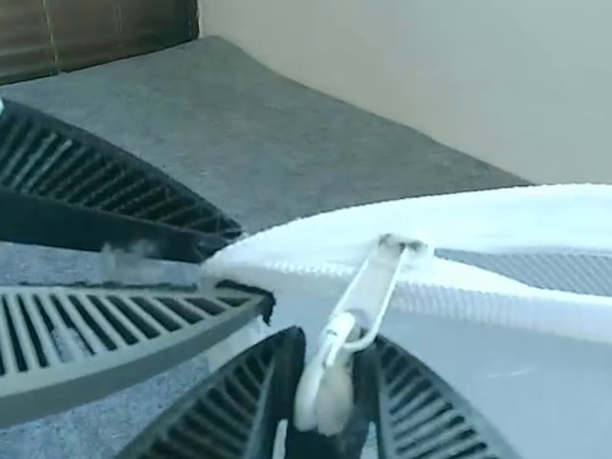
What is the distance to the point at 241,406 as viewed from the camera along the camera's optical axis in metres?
0.102

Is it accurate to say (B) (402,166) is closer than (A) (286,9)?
Yes

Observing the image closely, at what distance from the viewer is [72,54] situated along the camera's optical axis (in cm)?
72.4

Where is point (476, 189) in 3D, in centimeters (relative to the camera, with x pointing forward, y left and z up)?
(51.7, -15.6, 3.7)

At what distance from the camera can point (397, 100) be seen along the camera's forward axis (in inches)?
24.16

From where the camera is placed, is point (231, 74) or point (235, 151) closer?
point (235, 151)

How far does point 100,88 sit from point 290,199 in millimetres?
294

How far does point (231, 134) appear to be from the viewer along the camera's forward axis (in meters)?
0.584

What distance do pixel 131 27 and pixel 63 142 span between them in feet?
2.217

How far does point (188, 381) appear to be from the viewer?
1.116 feet

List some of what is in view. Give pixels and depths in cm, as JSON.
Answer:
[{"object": "pouch", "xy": [569, 310], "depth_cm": 12.7}]

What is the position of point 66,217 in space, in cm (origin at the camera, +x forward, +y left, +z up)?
(13.2, 5.3, 0.3)

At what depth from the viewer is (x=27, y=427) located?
0.317 meters

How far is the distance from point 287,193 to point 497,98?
0.714ft

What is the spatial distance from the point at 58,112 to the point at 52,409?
554mm

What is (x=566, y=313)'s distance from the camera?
12.7 cm

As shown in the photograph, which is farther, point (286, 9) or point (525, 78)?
point (286, 9)

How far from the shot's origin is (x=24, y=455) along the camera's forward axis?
0.304 metres
